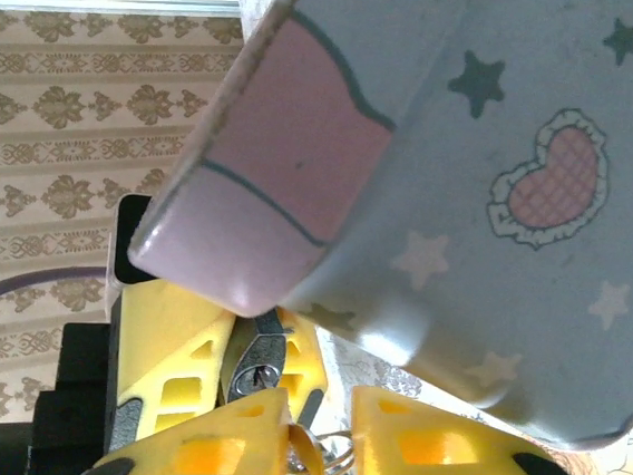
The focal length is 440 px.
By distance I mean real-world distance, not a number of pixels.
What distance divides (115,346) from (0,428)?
0.129 metres

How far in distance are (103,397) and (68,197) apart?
606mm

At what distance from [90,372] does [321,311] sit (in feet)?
0.417

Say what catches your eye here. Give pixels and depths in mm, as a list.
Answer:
- thin key (313,458): 86 mm
- padlock (252,361): 106 mm

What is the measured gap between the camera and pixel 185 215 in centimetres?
5.3

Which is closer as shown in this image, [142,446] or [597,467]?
[142,446]

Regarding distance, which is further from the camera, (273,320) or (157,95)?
(157,95)

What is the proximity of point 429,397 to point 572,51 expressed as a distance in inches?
9.13

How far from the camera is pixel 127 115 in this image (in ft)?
2.304

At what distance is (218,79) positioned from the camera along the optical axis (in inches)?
29.59

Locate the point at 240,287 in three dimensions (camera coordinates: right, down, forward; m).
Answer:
(-0.011, 0.007, 0.060)

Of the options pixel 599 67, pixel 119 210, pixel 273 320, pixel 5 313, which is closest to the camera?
pixel 599 67

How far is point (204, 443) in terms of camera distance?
0.071 metres

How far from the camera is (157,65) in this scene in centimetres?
72.5

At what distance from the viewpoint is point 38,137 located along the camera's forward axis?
66.2cm

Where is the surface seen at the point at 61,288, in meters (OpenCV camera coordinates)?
(-0.381, 0.076, 0.645)

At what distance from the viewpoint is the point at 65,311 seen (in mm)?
642

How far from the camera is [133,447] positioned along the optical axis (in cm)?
6.7
